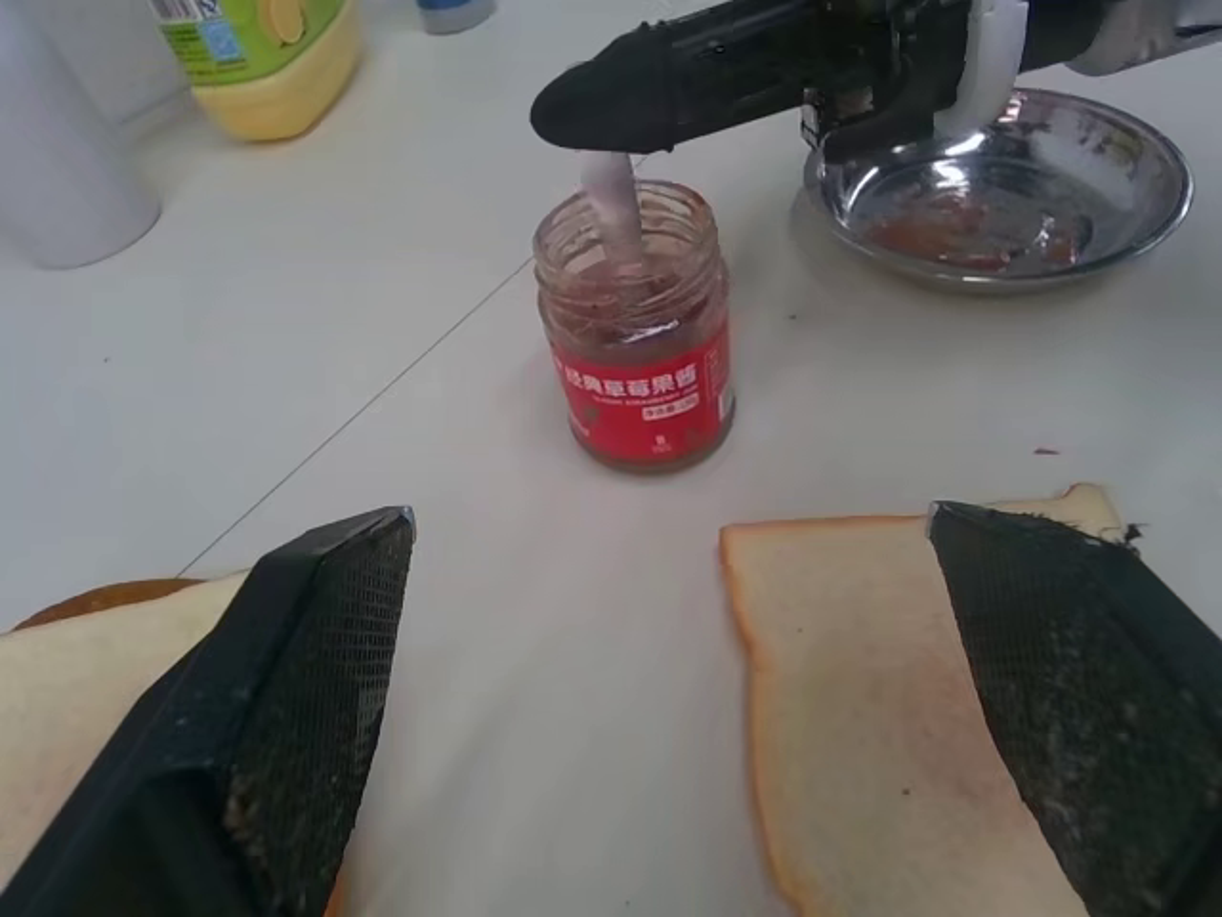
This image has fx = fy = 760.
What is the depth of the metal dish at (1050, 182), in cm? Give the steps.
Actual span ≈ 13.3 cm
Edges: (849, 248), (1173, 143)
Span in pixels = sqrt((1173 - 849)^2 + (248 - 143)^2) = 341 px
Depth = focal length * actual span / span in pixels = 760 * 13.3 / 341 = 29.6 cm
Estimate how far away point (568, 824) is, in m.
0.184
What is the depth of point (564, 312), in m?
0.207
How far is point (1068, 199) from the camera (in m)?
0.301
